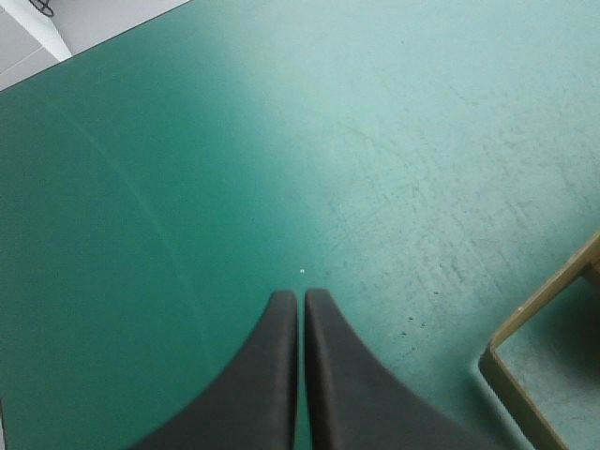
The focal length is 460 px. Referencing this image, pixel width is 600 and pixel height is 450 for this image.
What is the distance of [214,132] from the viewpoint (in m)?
0.445

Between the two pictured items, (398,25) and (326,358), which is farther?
(398,25)

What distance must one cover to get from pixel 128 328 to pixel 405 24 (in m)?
0.376

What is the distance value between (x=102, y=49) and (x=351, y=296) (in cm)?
37.1

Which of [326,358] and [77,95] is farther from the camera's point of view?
[77,95]

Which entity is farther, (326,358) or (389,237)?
(389,237)

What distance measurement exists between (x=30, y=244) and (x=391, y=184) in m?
0.330

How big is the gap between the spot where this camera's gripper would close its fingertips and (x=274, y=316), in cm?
2.2

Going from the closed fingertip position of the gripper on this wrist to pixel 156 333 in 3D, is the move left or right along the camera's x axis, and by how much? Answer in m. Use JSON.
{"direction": "left", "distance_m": 0.118}

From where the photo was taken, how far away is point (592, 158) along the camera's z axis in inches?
14.75

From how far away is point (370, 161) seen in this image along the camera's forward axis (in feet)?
1.334

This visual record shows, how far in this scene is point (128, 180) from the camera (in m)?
0.442

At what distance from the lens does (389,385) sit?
7.5cm

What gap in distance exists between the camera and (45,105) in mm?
485

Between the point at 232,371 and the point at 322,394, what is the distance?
1.6cm

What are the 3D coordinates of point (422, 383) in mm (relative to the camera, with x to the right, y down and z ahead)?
(92, 133, 342)

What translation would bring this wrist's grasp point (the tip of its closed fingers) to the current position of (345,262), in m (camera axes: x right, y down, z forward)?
(0.039, 0.018, 0.260)

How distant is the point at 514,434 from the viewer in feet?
1.053

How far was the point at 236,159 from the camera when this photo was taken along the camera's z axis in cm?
43.0

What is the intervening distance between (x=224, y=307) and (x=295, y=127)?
0.571 ft

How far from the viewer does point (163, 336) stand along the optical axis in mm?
385

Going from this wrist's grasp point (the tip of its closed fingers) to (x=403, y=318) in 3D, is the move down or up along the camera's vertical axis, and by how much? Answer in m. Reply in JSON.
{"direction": "down", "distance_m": 0.058}

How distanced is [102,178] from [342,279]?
0.249 meters

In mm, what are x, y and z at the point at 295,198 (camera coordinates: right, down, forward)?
(0, -3, 407)

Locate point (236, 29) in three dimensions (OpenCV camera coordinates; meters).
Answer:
(-0.062, -0.179, 0.483)
